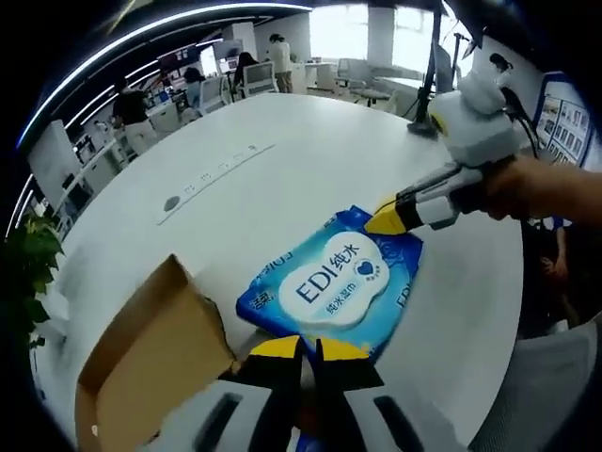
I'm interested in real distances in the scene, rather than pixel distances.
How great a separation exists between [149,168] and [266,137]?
1.316ft

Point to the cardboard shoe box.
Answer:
(154, 363)

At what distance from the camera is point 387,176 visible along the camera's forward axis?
0.316 meters

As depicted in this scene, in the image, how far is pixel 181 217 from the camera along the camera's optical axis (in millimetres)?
285

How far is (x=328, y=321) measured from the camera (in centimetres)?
14.9

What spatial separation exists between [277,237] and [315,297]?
112mm

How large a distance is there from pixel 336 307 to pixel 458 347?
0.521 feet

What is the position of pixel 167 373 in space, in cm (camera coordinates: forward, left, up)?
(14.0, 15.6, -13.9)

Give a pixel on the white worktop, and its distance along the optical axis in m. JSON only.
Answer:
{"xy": [281, 179], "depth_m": 0.317}

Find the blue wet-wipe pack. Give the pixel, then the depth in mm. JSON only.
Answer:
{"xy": [331, 283], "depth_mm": 167}

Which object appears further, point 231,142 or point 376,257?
point 231,142

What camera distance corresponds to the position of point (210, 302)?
89 mm

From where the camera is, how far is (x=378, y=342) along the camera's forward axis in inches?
5.48

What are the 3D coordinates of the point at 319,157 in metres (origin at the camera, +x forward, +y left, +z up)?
(0.353, -0.017, 0.168)

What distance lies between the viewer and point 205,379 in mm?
145

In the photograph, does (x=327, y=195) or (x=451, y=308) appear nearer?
(x=451, y=308)

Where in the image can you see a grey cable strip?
[212,171]

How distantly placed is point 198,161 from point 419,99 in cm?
84.0

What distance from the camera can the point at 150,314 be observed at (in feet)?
0.553

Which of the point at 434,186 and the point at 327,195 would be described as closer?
the point at 434,186

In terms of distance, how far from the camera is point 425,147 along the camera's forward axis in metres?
0.395
